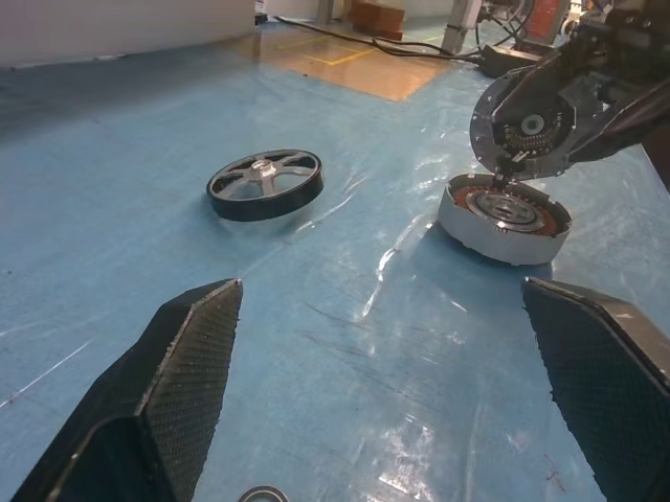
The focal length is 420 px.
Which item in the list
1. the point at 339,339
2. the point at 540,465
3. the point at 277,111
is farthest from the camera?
the point at 277,111

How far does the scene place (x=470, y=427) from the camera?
185 millimetres

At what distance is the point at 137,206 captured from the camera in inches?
11.63

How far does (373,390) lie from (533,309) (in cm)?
11.7

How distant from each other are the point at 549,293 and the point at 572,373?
17mm

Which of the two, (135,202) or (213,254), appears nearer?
(213,254)

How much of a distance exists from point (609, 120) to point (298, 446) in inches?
8.81

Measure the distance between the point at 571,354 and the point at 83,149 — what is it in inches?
15.57

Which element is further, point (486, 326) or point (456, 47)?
point (456, 47)

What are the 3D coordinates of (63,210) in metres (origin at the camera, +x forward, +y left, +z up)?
(0.279, 0.186, 0.030)

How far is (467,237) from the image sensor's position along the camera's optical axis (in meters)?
0.288

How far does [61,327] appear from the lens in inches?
7.95

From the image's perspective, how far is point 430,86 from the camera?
26.92 inches

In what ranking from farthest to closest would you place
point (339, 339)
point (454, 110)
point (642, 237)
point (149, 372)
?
point (454, 110)
point (642, 237)
point (339, 339)
point (149, 372)

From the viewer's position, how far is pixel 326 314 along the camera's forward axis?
23.0 centimetres

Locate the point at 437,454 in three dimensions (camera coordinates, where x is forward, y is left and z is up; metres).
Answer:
(0.173, -0.043, -0.084)

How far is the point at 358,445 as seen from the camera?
0.172 m

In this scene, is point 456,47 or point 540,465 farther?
point 456,47

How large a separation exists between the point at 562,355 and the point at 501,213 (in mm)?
222

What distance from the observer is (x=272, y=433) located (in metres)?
0.173

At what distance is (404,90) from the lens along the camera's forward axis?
64.3 cm

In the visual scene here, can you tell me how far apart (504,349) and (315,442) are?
11.6 cm

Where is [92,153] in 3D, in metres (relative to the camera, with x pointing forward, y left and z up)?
(0.350, 0.208, 0.088)
